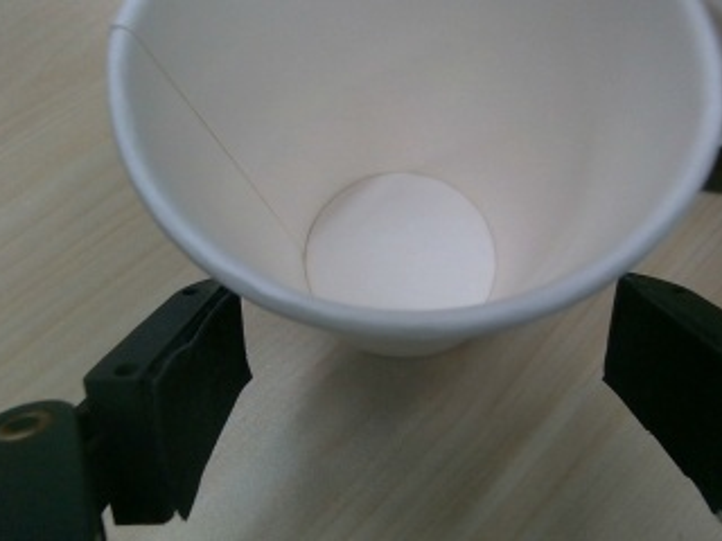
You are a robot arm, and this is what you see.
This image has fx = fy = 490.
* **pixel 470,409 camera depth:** 6 inches
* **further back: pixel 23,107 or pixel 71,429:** pixel 23,107
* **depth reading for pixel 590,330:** 6 inches
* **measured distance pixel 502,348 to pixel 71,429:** 5 inches
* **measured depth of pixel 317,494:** 5 inches
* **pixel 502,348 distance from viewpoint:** 6 inches
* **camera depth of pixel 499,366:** 6 inches
